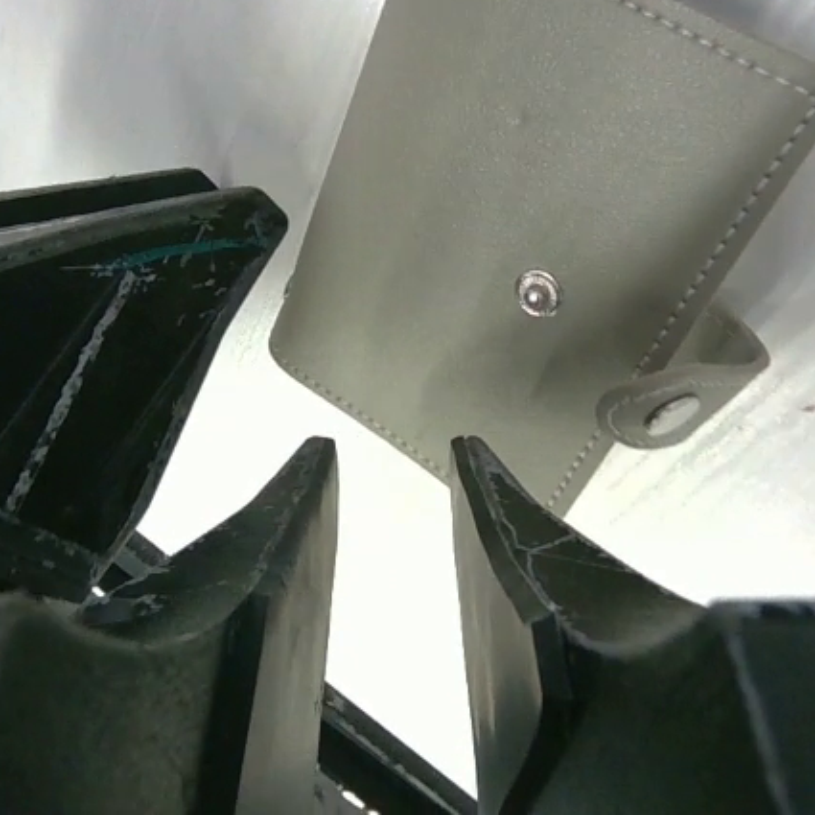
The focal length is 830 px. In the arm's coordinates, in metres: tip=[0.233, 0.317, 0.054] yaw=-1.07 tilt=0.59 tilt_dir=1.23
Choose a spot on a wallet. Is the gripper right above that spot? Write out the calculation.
Wallet: at (582, 129)
Going straight down, the gripper lands at: (447, 385)
Error right in the picture ≈ 0.024 m
Error up in the picture ≈ 0.054 m
Picture right, in the arm's axes = (cos(yaw), sin(yaw)) = (cos(-1.07), sin(-1.07)) = (0.480, -0.877)
Picture up, in the arm's axes = (-sin(yaw), cos(yaw)) = (0.877, 0.480)
Move = error right * picture right + error up * picture up = 0.024 * (0.480, -0.877) + 0.054 * (0.877, 0.480) = (0.059, 0.005) m
New position = tip + move = (0.233, 0.317) + (0.059, 0.005) = (0.292, 0.322) m
Distance to move = sqrt(0.059^2 + 0.005^2) = 0.059 m
Lined up (within 0.02 m)? 0.059 >= 0.02, so no
